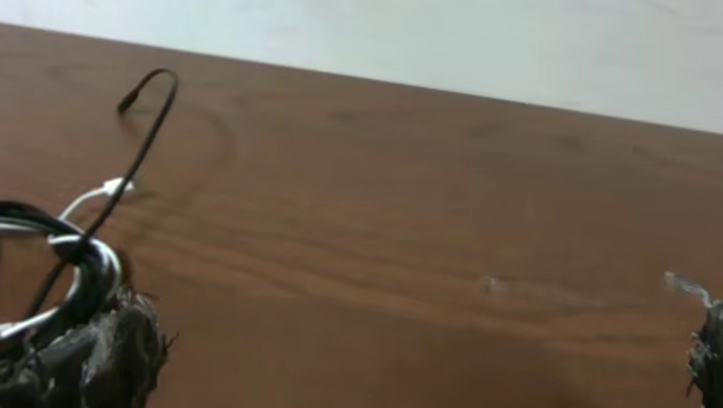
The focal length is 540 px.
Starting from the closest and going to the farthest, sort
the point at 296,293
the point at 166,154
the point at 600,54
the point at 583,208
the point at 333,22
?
the point at 296,293 → the point at 583,208 → the point at 166,154 → the point at 600,54 → the point at 333,22

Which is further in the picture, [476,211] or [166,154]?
[166,154]

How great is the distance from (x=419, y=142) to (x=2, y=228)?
1.065ft

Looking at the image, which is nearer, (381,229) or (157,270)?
(157,270)

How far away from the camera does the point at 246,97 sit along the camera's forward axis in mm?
564

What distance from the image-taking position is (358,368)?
30.0 centimetres

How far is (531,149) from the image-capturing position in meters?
0.508

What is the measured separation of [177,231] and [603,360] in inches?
11.28

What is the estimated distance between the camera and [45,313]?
0.306 metres

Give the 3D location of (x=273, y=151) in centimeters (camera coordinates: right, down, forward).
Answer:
(-7.5, -4.6, 47.9)

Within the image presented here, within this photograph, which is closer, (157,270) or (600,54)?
(157,270)

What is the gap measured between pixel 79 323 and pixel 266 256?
0.111 m

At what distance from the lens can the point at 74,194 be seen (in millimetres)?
416

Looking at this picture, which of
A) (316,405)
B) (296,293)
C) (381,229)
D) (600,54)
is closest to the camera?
(316,405)

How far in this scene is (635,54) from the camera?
539 millimetres

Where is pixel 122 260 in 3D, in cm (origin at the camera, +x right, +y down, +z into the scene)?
(-15.0, 3.5, 36.2)

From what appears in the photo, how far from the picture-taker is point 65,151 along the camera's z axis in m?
0.462

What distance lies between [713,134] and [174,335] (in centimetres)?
57.0

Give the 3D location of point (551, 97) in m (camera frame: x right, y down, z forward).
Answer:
(0.214, -0.119, 0.586)

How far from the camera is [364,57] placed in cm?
61.1

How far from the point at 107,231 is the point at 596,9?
1.594ft

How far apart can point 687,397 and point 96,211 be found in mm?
396

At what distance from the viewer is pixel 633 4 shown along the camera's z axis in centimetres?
51.3
